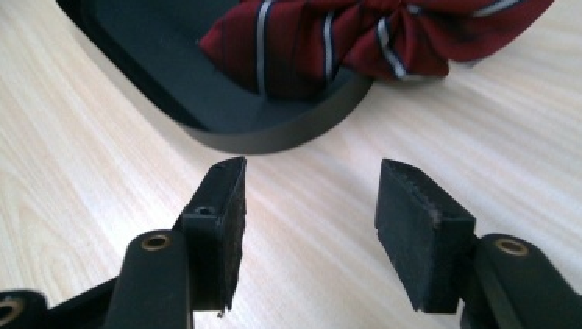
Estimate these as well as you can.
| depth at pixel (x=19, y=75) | 0.279 m |
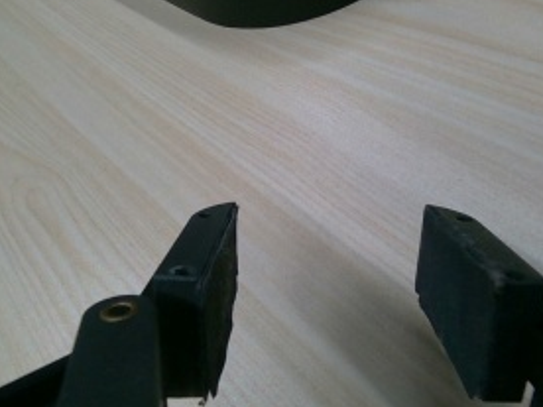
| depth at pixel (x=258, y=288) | 0.139 m |
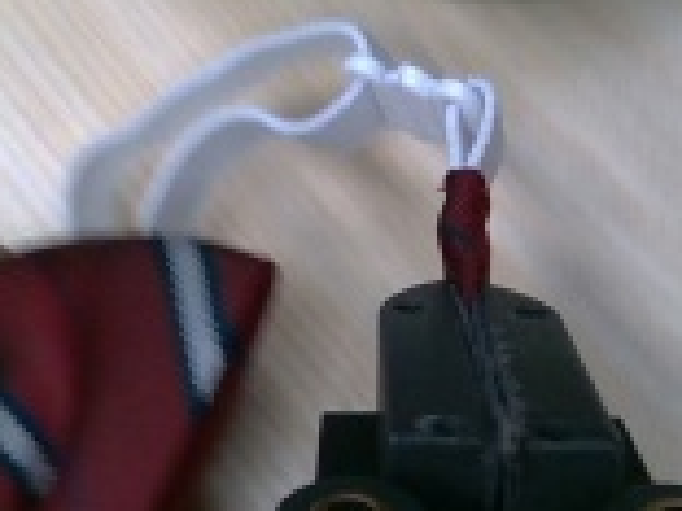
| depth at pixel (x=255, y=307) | 0.111 m |
